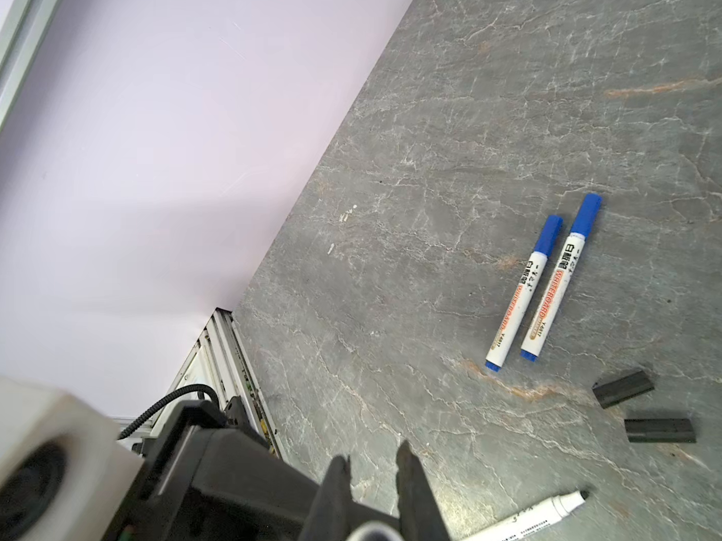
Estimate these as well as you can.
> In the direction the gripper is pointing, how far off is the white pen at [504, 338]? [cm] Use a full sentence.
The along-axis distance from the fingertips to the white pen at [504, 338] works out to 18.0 cm.
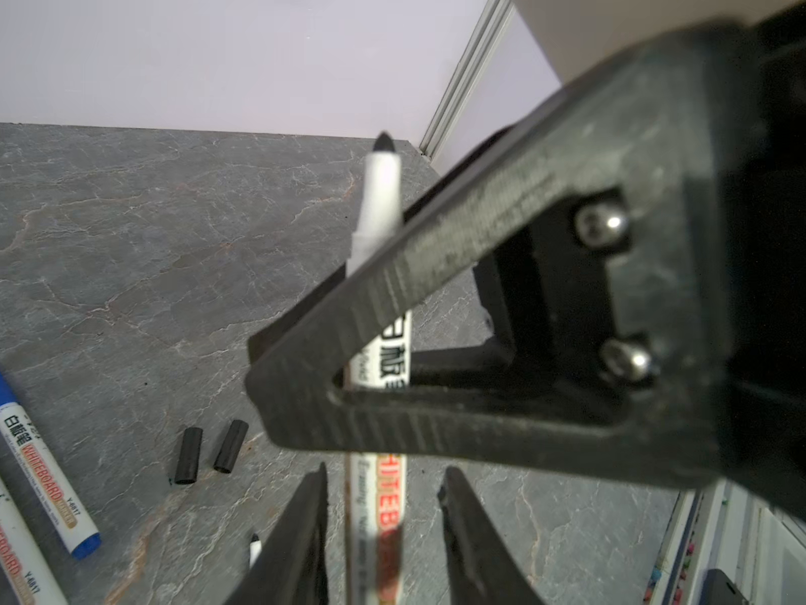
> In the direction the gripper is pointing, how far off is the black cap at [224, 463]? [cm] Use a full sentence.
The along-axis distance from the fingertips to the black cap at [224, 463] works out to 11.1 cm.
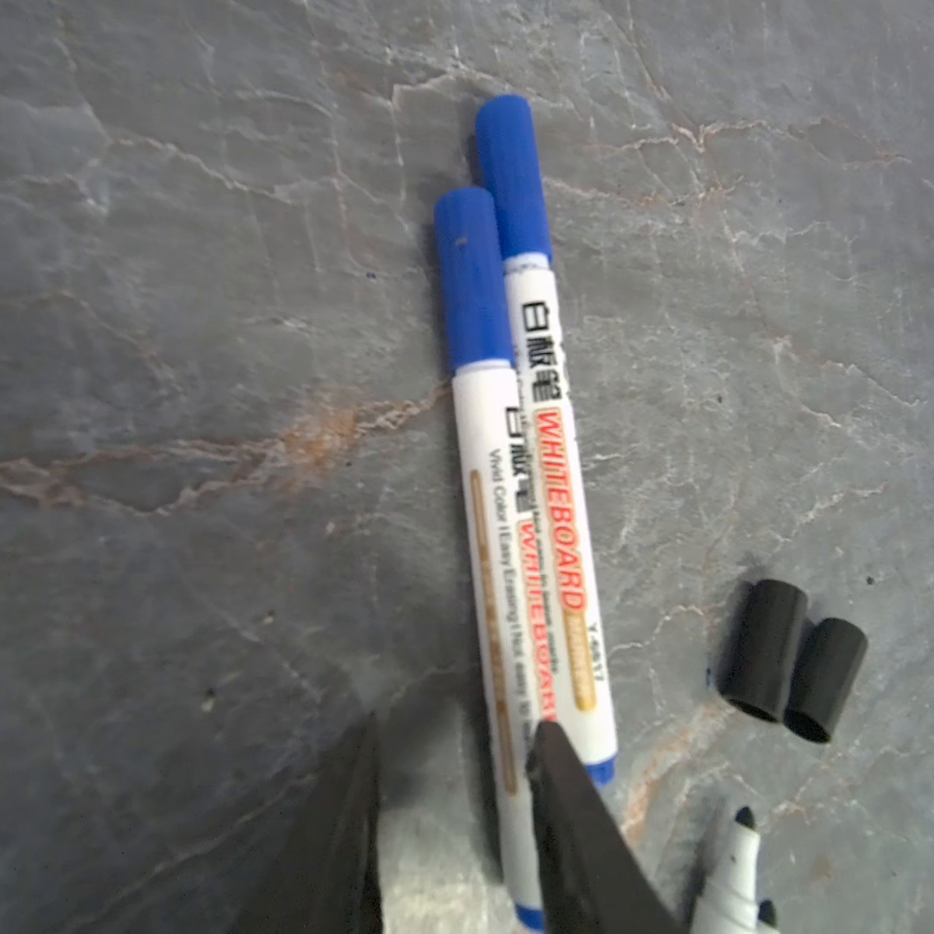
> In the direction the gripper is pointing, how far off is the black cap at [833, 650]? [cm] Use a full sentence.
The along-axis distance from the fingertips to the black cap at [833, 650] works out to 5.3 cm.
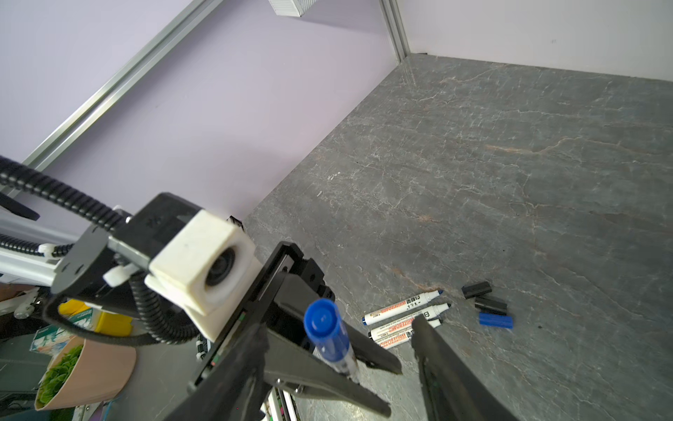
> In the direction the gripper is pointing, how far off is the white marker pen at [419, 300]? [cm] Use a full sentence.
The along-axis distance from the fingertips to the white marker pen at [419, 300] works out to 18.1 cm.
